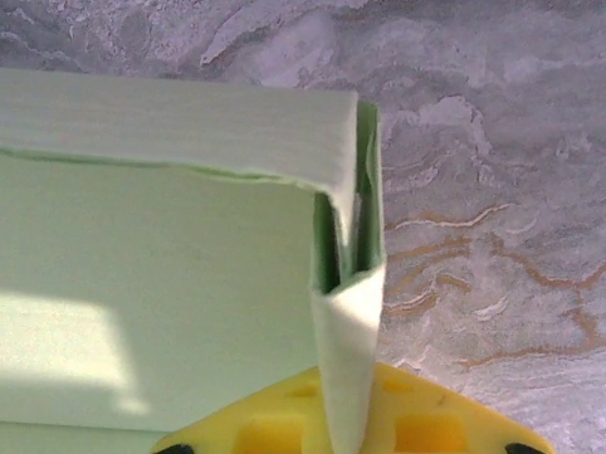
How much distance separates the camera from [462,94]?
0.372 feet

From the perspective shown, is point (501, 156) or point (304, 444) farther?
point (501, 156)

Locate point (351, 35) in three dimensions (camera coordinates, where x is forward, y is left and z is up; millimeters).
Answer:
(121, -12, 48)

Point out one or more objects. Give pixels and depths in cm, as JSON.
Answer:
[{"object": "paper box", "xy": [130, 282], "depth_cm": 12.1}]

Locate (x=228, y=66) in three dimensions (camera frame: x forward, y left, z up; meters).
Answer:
(0.134, 0.020, 0.044)

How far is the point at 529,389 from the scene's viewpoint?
0.375 ft

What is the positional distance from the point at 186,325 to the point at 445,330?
64 mm

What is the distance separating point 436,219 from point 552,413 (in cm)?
5.3

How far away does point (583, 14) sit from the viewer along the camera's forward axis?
10.2cm

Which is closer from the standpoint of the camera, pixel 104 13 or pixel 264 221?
pixel 264 221

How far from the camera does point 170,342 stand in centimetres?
12.7

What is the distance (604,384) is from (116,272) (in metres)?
0.117

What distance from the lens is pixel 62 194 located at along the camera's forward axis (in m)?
0.113

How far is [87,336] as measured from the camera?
129mm

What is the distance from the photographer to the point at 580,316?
109 millimetres

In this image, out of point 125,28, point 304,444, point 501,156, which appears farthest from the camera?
point 125,28

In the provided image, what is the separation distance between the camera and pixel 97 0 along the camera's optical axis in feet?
0.483
